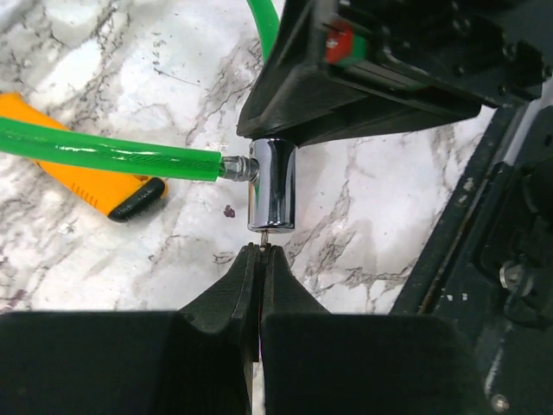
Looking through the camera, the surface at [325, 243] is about 10.0 in away.
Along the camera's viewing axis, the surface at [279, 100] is 4.2 in out.
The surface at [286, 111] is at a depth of 4.5 in.
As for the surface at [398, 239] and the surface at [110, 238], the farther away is the surface at [398, 239].
